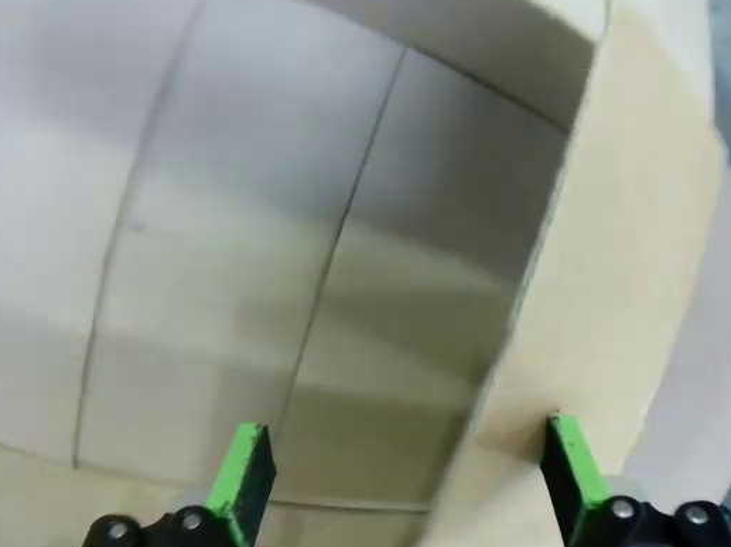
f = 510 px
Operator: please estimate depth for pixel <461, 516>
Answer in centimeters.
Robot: 13.3
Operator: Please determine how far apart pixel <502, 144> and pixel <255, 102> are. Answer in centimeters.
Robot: 13.1
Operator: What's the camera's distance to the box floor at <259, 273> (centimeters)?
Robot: 23.8
